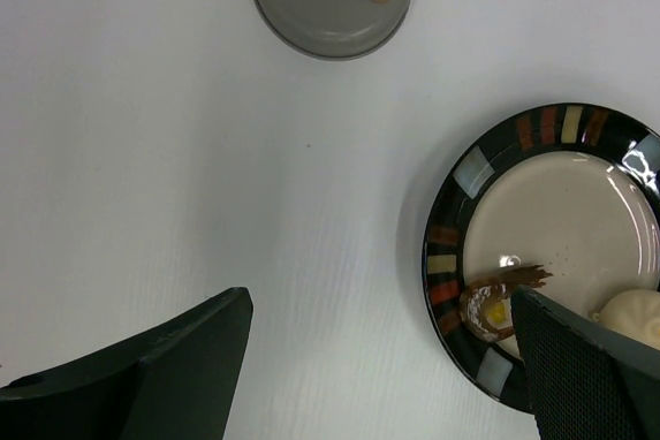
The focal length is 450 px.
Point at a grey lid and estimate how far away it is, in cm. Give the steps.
Position in the image: (313, 4)
Opposite edges: (260, 10), (406, 10)
Size in pixels = 406 - 260 = 146 px
Actual size ≈ 9.6 cm
Depth = focal length · actual size / size in pixels = 450 · 9.6 / 146 = 29.6 cm
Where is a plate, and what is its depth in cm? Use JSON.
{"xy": [569, 188], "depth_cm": 33.0}
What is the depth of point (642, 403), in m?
0.074
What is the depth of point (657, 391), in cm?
7.0
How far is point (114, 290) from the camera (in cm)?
29.6
